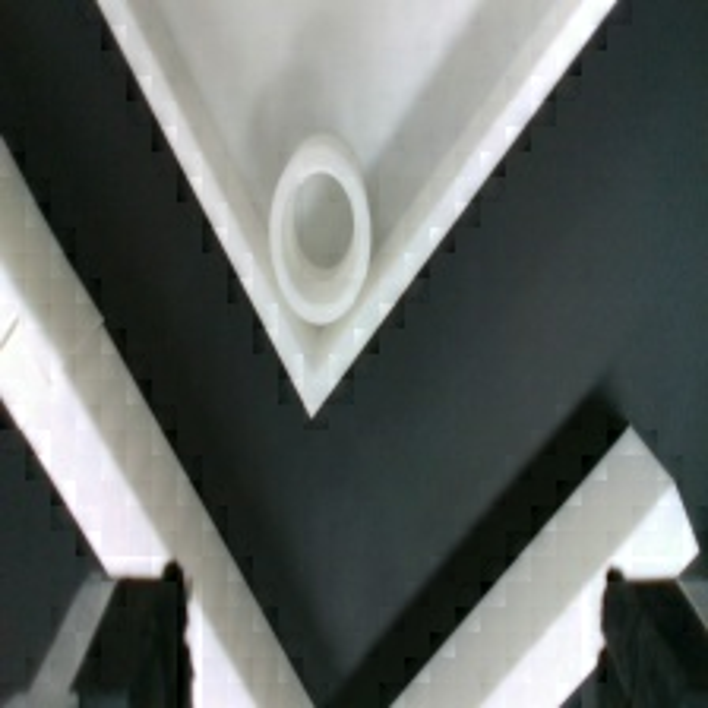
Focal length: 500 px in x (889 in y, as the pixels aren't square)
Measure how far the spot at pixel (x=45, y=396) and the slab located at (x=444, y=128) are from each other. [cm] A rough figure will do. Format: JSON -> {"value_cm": 15}
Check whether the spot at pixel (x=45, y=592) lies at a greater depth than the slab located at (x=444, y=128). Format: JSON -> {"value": true}
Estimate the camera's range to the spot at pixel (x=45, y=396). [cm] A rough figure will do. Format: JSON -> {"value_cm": 17}
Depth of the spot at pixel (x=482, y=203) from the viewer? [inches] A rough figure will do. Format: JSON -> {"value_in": 7}
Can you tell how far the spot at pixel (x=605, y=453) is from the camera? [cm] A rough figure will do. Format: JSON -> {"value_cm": 21}
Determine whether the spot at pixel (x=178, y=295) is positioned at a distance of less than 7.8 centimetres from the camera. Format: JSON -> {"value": false}
